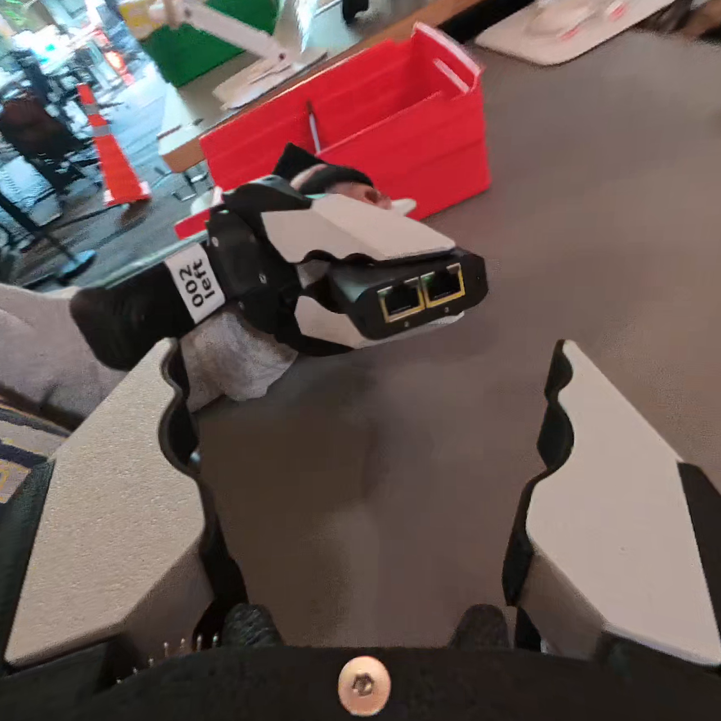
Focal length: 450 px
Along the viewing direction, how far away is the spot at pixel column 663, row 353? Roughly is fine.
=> Approx. 25 cm.
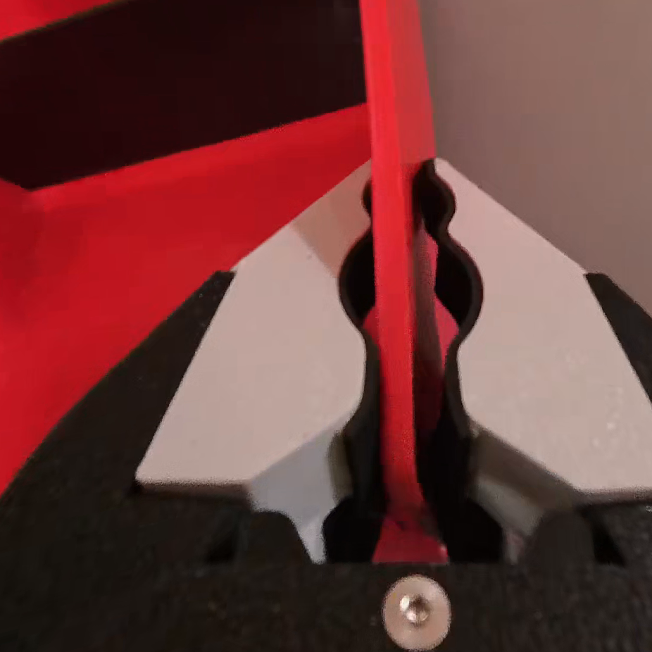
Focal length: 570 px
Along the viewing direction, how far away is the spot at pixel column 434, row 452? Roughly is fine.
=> Approx. 10 cm.
